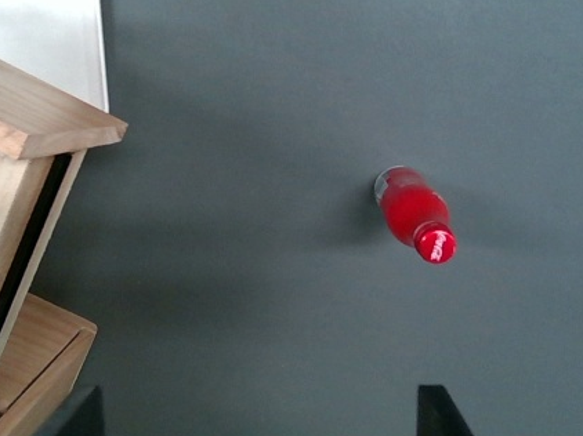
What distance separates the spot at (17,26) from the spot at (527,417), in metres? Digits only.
0.715
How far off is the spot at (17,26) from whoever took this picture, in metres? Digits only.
0.531
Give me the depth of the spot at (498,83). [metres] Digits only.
0.533
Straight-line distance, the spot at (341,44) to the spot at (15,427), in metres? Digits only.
0.455
